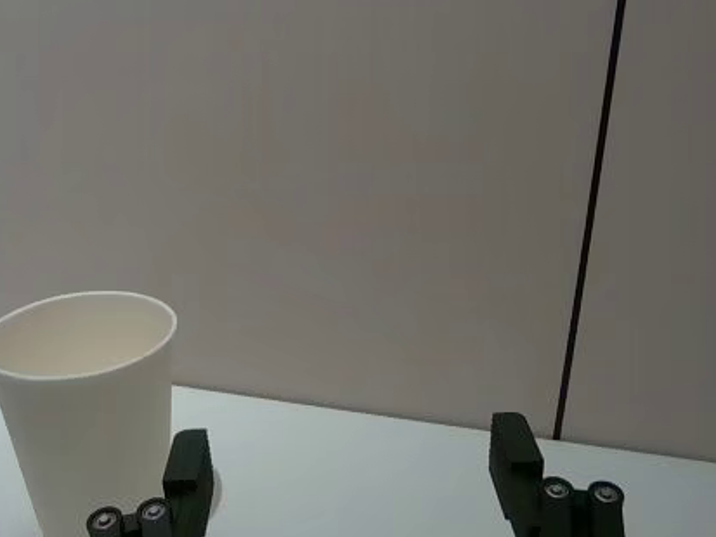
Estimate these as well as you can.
**Question:** I'm trying to figure out how much farther back point (200, 307) is than point (538, 250). Any idea?
**Answer:** 65 mm

**Question:** Quick check: how far is point (468, 236) from point (685, 174)?
**Answer:** 121 mm

**Question:** Estimate the camera's range to point (314, 524).
**Answer:** 376 mm

**Question:** How far does the camera sit from point (685, 174)?
**Answer:** 369 mm

